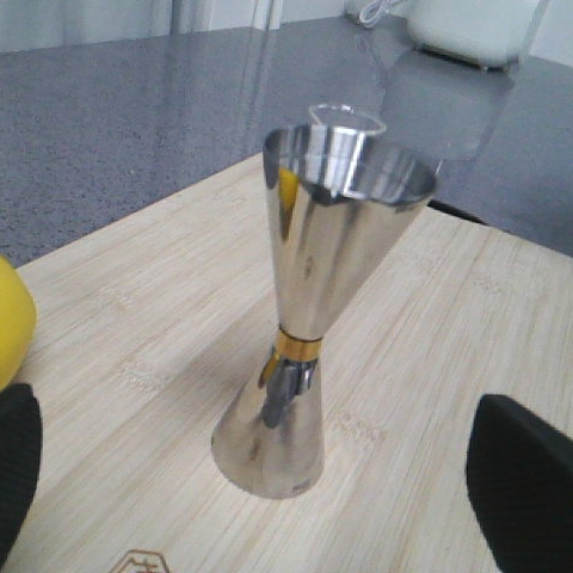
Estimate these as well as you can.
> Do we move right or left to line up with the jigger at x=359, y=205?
Right.
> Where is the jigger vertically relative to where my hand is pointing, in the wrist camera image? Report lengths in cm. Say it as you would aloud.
Up by four centimetres.
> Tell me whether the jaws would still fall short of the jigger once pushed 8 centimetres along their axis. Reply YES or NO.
NO.
